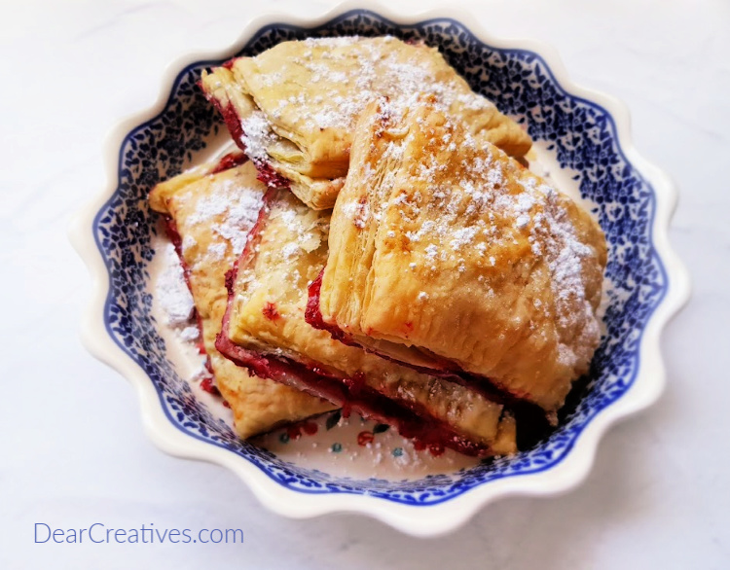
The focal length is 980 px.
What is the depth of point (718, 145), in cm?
42.7
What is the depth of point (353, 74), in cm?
36.4
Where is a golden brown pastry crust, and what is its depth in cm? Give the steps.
Pixel: (333, 98)
Edge pixels: (219, 107), (517, 124)
Size in the image = √((517 − 219)² + (124 − 107)²) = 298 px
Real size ≈ 11.1 cm
Distance = focal length × real size ÷ size in the image = 980 × 11.1 ÷ 298 = 36.5 cm
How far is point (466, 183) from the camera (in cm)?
32.1
